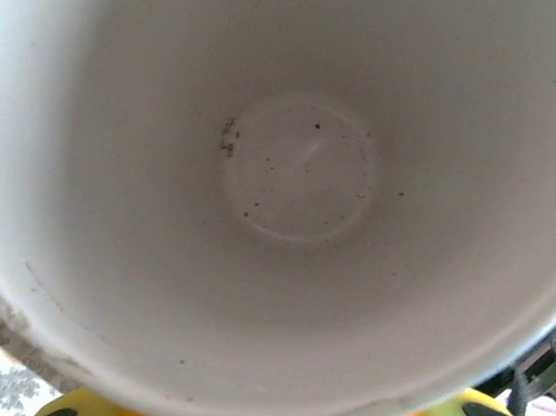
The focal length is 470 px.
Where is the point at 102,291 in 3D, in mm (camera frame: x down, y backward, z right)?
(12, -68, -26)

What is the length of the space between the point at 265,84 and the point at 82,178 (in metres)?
0.062

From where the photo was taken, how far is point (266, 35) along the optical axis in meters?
0.109

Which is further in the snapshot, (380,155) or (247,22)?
(380,155)

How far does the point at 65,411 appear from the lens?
63 millimetres

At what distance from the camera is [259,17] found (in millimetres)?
103

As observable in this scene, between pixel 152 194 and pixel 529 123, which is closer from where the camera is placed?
pixel 529 123

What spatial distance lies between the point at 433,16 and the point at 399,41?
11 mm

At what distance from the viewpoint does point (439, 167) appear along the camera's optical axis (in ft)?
0.343

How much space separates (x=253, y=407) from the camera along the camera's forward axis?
4.8cm

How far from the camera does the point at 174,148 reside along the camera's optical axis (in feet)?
0.364

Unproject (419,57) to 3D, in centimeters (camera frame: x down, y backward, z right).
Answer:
(-3.2, -10.0, 3.0)

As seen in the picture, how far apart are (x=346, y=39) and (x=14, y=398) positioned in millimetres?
601

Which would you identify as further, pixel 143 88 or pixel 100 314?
pixel 143 88

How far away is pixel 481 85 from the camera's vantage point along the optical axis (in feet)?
0.290

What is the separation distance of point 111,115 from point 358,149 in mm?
74

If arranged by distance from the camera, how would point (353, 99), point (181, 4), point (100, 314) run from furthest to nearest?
1. point (353, 99)
2. point (181, 4)
3. point (100, 314)

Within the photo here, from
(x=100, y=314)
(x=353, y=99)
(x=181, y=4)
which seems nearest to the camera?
(x=100, y=314)

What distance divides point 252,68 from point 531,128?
0.068 m

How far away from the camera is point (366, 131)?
13.2cm

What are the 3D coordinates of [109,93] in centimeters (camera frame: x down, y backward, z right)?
(-2.2, -8.8, -3.3)

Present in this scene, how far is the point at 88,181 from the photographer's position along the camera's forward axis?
8.3 cm
